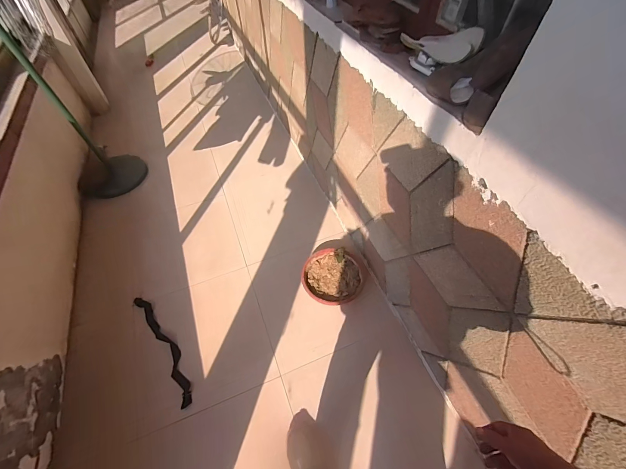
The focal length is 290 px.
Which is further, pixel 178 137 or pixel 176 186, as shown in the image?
pixel 178 137

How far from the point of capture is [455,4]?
31.15 inches

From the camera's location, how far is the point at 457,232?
2.729 feet

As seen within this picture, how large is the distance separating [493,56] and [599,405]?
807mm

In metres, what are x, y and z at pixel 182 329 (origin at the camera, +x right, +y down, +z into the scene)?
(-0.633, 0.460, 1.392)

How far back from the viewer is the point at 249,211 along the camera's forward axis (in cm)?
178.9

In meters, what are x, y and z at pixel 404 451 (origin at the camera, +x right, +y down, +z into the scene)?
(0.346, 0.821, 1.086)

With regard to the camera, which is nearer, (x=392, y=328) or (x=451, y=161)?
(x=451, y=161)

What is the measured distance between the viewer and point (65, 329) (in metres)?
1.333

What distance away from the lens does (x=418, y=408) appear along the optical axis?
1162mm

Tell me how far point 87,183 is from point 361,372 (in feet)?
6.372

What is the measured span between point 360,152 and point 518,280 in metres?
0.775

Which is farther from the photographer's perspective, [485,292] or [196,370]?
[196,370]

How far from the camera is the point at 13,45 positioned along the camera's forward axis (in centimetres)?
125.3

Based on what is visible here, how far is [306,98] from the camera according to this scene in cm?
165.7

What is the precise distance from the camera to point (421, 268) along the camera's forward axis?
107.2 cm

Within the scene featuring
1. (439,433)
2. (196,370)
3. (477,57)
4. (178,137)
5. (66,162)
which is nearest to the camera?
(477,57)

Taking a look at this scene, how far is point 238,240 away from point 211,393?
784 millimetres

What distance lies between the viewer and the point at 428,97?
2.509ft

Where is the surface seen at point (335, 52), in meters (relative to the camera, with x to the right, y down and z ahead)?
(0.089, -0.717, 1.131)

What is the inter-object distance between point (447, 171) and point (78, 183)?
80.60 inches

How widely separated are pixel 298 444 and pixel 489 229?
1044 mm

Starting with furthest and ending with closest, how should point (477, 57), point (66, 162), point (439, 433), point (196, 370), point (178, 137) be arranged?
point (178, 137), point (66, 162), point (196, 370), point (439, 433), point (477, 57)
